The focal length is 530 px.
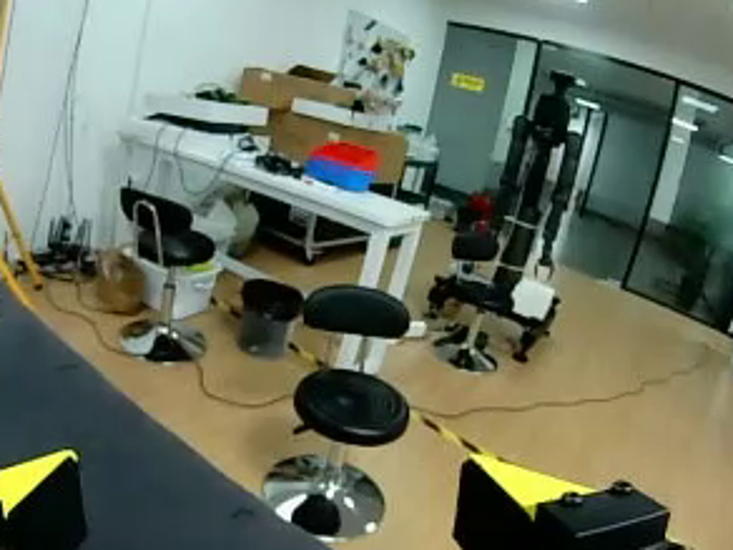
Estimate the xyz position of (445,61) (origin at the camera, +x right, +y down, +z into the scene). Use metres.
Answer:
(0.907, -2.272, 5.333)

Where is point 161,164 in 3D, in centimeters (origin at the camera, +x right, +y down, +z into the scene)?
(-100.2, -55.9, 245.0)

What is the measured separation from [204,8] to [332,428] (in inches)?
100.46

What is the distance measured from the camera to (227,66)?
3.027m

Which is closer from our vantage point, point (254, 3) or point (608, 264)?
point (254, 3)

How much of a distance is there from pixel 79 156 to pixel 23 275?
0.676 metres

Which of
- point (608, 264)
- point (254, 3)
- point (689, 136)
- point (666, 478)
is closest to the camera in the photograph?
point (666, 478)

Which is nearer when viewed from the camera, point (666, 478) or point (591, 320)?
point (666, 478)

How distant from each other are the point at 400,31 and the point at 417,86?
74.1cm

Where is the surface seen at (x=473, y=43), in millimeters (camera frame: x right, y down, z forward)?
(1195, -2417, 5158)

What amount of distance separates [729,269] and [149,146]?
500.6 centimetres

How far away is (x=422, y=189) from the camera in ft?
14.981

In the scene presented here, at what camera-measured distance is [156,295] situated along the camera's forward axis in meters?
2.198

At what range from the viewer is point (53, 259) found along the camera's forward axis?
2425 millimetres

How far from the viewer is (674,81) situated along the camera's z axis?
13.943 feet

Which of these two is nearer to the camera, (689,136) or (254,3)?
(254,3)

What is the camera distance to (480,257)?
2707 mm

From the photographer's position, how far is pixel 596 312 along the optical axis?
3938 millimetres

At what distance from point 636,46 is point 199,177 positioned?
433.1 centimetres

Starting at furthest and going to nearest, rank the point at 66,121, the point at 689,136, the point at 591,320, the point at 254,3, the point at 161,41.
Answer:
the point at 689,136 → the point at 591,320 → the point at 254,3 → the point at 161,41 → the point at 66,121

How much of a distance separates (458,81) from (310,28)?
2259 mm

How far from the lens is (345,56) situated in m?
3.986

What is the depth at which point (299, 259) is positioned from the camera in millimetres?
3405
